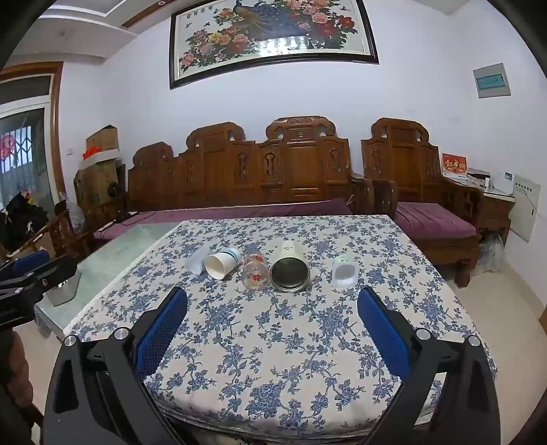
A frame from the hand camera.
> How much depth separates pixel (185,398) from pixel (268,190)? A rough figure will do.
approx. 1.3 meters
> How much depth separates pixel (336,397) from pixel (243,215)? A rough figure will do.
approx. 1.1 meters
> How far away from the viewer does pixel (380,272) sit? A rough figure will do.
approx. 0.5 meters
> How far into the scene is pixel (275,136), counting from the camera? A rough figure will do.
approx. 1.5 meters
> What is the direct line distance between pixel (275,136) and pixel (380,272)? A rough figure will do.
approx. 1.3 meters
> From the camera, how far is pixel (173,139)? A rough figure will do.
approx. 1.7 meters
